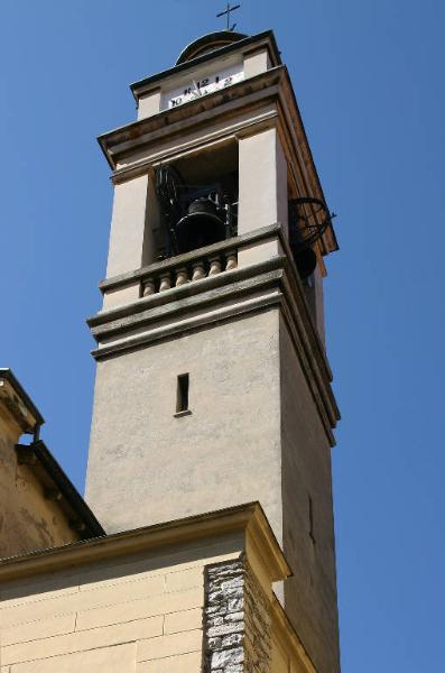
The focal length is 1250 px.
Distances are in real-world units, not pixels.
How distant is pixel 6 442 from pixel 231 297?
16.1 feet

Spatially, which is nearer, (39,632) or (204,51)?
(39,632)

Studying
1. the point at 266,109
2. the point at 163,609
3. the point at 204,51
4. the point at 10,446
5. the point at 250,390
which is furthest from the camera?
the point at 204,51

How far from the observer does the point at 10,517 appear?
12.6 metres

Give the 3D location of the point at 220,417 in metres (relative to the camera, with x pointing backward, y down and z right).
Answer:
(-15.52, 1.01, -0.03)

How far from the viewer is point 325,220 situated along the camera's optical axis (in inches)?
797

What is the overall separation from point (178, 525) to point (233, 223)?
414 inches

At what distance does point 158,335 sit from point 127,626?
8.58m

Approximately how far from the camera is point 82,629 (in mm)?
8875

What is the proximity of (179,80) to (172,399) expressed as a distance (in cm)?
762

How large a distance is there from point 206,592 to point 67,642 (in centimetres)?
110

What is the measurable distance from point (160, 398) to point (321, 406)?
276 centimetres

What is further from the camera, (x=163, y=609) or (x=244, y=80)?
(x=244, y=80)

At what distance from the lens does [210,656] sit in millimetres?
8297

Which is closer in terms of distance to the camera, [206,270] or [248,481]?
[248,481]

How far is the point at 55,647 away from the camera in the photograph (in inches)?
349

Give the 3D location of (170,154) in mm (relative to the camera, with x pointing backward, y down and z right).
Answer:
(-20062, -2933, -830)

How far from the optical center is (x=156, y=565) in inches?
352

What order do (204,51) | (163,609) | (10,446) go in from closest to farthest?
(163,609)
(10,446)
(204,51)

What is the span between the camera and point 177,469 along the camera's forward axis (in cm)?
1521

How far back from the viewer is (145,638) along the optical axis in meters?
8.58

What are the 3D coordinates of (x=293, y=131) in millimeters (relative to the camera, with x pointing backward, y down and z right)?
(-20125, -3304, 1141)

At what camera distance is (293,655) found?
962 cm
